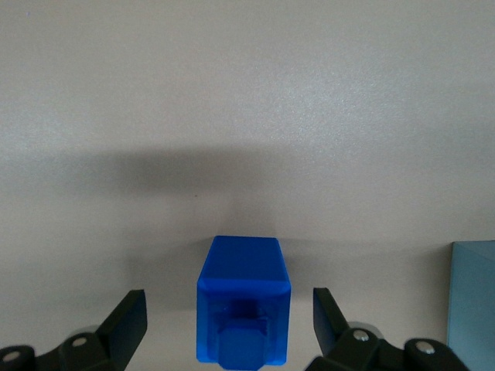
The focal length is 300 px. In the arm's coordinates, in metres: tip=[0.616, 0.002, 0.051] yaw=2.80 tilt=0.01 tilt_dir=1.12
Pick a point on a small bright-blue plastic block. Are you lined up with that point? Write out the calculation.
Small bright-blue plastic block: at (243, 282)
Going straight down, the gripper lands at: (232, 288)
Error right in the picture ≈ 0.006 m
Error up in the picture ≈ 0.006 m
Picture right, in the arm's axes = (cos(yaw), sin(yaw)) = (cos(2.80), sin(2.80)) = (-0.942, 0.335)
Picture up, in the arm's axes = (-sin(yaw), cos(yaw)) = (-0.335, -0.942)
Move = error right × picture right + error up × picture up = 0.006 × (-0.942, 0.335) + 0.006 × (-0.335, -0.942) = (-0.008, -0.004) m
New position = tip + move = (0.616, 0.002) + (-0.008, -0.004) = (0.608, -0.002) m
Distance to move = √((-0.008)² + (-0.004)²) = 0.009 m
Lined up (within 0.02 m)? 0.009 < 0.02, so yes
